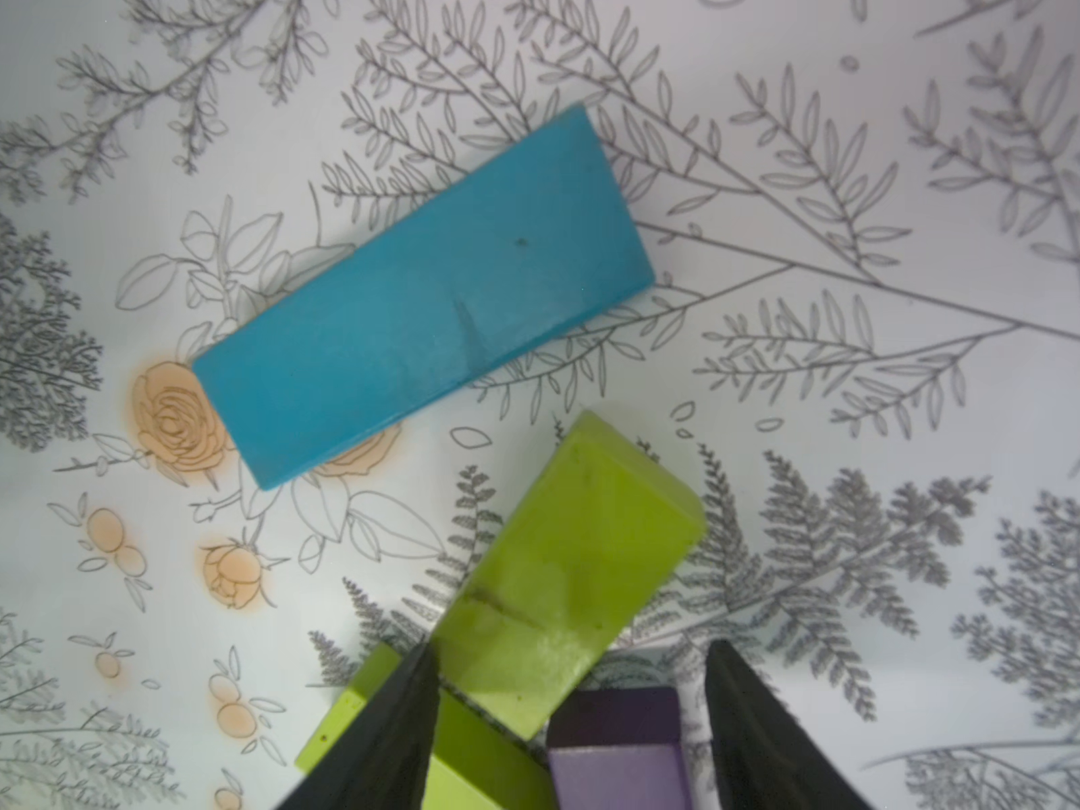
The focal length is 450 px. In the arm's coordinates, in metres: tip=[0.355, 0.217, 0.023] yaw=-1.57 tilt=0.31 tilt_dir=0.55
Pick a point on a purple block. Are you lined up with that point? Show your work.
Purple block: pixel (615, 730)
Spot straight below the gripper: (567, 667)
Gap right in the picture ≈ 0.010 m
Gap up in the picture ≈ -0.014 m
Picture right, in the arm's axes = (cos(yaw), sin(yaw)) = (cos(-1.57), sin(-1.57)) = (0.001, -1.000)
Picture up, in the arm's axes = (-sin(yaw), cos(yaw)) = (1.000, 0.001)
Move = gap right × picture right + gap up × picture up = 0.010 × (0.001, -1.000) + (-0.014) × (1.000, 0.001) = (-0.014, -0.010) m
Goal = tip + move = (0.355, 0.217) + (-0.014, -0.010) = (0.341, 0.207) m
Distance to move = √((-0.014)² + (-0.010)²) = 0.017 m
Lined up (within 0.02 m)? 0.017 < 0.02, so yes
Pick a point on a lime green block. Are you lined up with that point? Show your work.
Lime green block: pixel (606, 524)
Spot straight below the gripper: (567, 667)
Gap right in the picture ≈ 0.008 m
Gap up in the picture ≈ 0.032 m
Picture right, in the arm's axes = (cos(yaw), sin(yaw)) = (cos(-1.57), sin(-1.57)) = (0.001, -1.000)
Picture up, in the arm's axes = (-sin(yaw), cos(yaw)) = (1.000, 0.001)
Move = gap right × picture right + gap up × picture up = 0.008 × (0.001, -1.000) + 0.032 × (1.000, 0.001) = (0.032, -0.008) m
Goal = tip + move = (0.355, 0.217) + (0.032, -0.008) = (0.387, 0.209) m
Distance to move = √(0.032² + (-0.008)²) = 0.033 m
Lined up (within 0.02 m)? 0.033 ≥ 0.02, so no
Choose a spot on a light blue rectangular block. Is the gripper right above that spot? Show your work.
Light blue rectangular block: pixel (516, 254)
Spot straight below the gripper: (567, 667)
Gap right in the picture ≈ -0.009 m
Gap up in the picture ≈ 0.077 m
Picture right, in the arm's axes = (cos(yaw), sin(yaw)) = (cos(-1.57), sin(-1.57)) = (0.001, -1.000)
Picture up, in the arm's axes = (-sin(yaw), cos(yaw)) = (1.000, 0.001)
Move = gap right × picture right + gap up × picture up = -0.009 × (0.001, -1.000) + 0.077 × (1.000, 0.001) = (0.077, 0.009) m
Goal = tip + move = (0.355, 0.217) + (0.077, 0.009) = (0.432, 0.226) m
Distance to move = √(0.077² + 0.009²) = 0.078 m
Lined up (within 0.02 m)? 0.078 ≥ 0.02, so no
